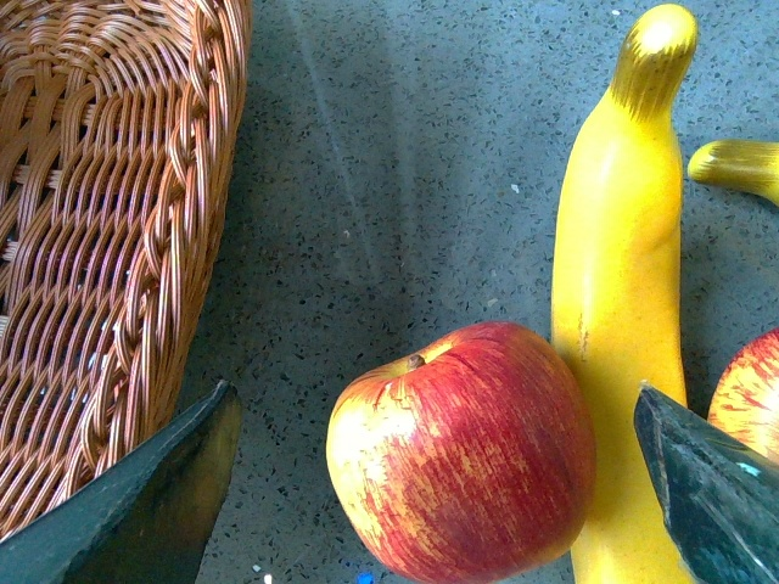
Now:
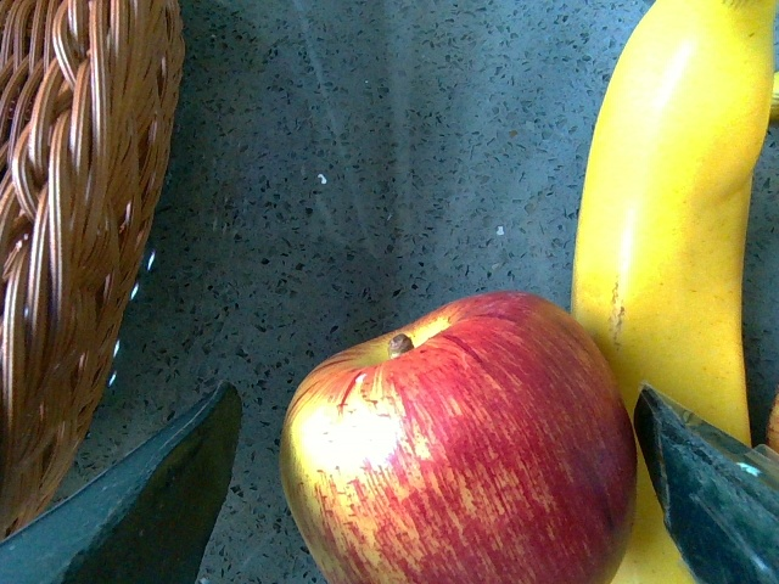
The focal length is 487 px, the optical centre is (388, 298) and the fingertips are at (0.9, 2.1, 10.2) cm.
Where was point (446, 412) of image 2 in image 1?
[450, 404]
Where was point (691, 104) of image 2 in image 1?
[622, 182]
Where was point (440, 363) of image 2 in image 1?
[445, 371]
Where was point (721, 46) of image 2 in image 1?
[638, 144]
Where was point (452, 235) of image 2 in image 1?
[454, 277]
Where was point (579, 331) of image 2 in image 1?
[547, 349]
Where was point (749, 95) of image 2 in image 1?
[662, 175]
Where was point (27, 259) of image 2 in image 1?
[155, 303]
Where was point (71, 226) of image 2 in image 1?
[184, 279]
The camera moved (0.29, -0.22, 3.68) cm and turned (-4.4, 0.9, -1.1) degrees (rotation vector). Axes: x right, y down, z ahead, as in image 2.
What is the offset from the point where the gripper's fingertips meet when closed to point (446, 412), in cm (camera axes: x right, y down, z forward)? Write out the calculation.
Same point in image 1: (450, 404)
Lens distortion: small
With the camera's turn undone = (450, 404) rotated by (4.4, -0.9, 1.1) degrees = (440, 366)
Parallax in y = 366 - 412 = -46 px
Pixels from centre = 366 - 298 = 68 px
Depth = (focal length * move down - pixels from centre * move ahead) / parallax = (487 * (-0.22) - 68 * 3.68) / (-46) = (-107.14 - 250.24) / (-46) = -357.38 / (-46) = 7.8 cm
Right of the camera = (x - centre x) * depth / focal length = (446 - 388) * 7.8 / 487 = 0.9 cm
Down from the camera = (y - centre y) * depth / focal length = (412 - 298) * 7.8 / 487 = 1.8 cm
Offset = (right, down, depth) - fingertips = (0.9, 1.8, 7.8) - (0.9, 2.1, 10.2) = (0.0, -0.3, -2.4) cm
Between the fingers? maybe
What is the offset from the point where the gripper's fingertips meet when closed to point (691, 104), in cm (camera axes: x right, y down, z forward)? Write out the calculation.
Same point in image 1: (622, 182)
Lens distortion: small
With the camera's turn undone = (622, 182) rotated by (4.4, -0.9, 1.1) degrees = (620, 147)
Parallax in x = 620 - 691 = -71 px
Pixels from centre = 620 - 388 = 232 px
Depth = (focal length * move right - pixels from centre * move ahead) / parallax = (487 * 0.29 - 232 * 3.68) / (-71) = (141.23 - 853.76) / (-71) = -712.53 / (-71) = 10.0 cm
Right of the camera = (x - centre x) * depth / focal length = (691 - 388) * 10.0 / 487 = 6.2 cm
Down from the camera = (y - centre y) * depth / focal length = (104 - 298) * 10.0 / 487 = -4.0 cm
Offset = (right, down, depth) - fingertips = (6.2, -4.0, 10.0) - (0.9, 2.1, 10.2) = (5.3, -6.1, -0.2) cm
Between the fingers? no
